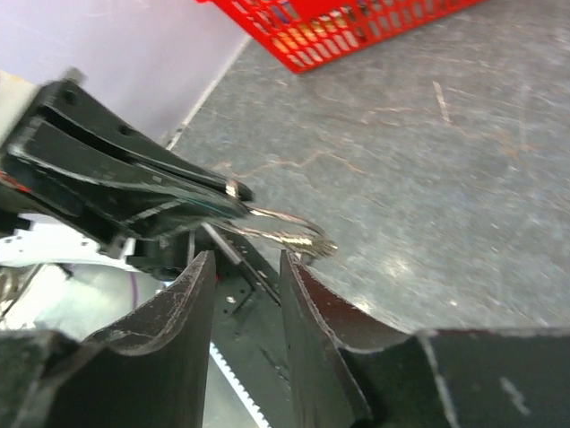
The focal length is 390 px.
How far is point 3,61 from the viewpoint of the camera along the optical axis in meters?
0.52

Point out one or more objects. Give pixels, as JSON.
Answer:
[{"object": "keyring", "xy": [289, 239]}]

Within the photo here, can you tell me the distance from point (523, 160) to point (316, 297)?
1.457ft

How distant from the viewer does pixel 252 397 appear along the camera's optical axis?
1.666 feet

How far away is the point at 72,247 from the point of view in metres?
0.48

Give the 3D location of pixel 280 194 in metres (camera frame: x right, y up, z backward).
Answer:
(-0.007, 0.030, -0.585)

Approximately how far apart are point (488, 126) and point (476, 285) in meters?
0.19

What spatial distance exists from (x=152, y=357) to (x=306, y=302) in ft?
0.15

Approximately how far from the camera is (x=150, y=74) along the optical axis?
69.2 cm

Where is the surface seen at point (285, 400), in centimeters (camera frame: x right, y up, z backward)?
(0.0, -23.6, -48.8)

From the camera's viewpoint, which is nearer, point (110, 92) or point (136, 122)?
point (110, 92)

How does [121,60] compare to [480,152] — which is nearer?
[480,152]

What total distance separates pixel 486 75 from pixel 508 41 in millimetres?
49

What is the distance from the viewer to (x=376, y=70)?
0.57 metres

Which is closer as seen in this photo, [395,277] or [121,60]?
[395,277]

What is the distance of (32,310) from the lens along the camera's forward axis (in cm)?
78.0

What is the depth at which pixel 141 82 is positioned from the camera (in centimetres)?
68.8

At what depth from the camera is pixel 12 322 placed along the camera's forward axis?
0.78 meters
